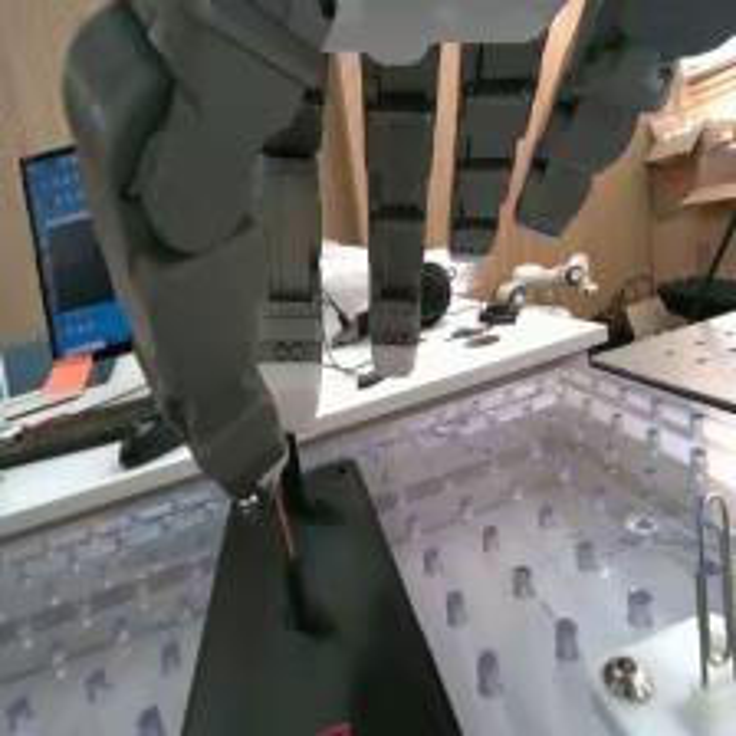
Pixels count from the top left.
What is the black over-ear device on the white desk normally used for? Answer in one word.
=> Listening
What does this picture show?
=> A dark grey robotic hand reaches down over a black plate in a clear plastic bin, with a white desk and a computer screen behind it.
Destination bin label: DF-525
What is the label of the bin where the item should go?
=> The destination bin label is DF-525.
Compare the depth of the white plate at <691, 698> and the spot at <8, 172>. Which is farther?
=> The spot at <8, 172>
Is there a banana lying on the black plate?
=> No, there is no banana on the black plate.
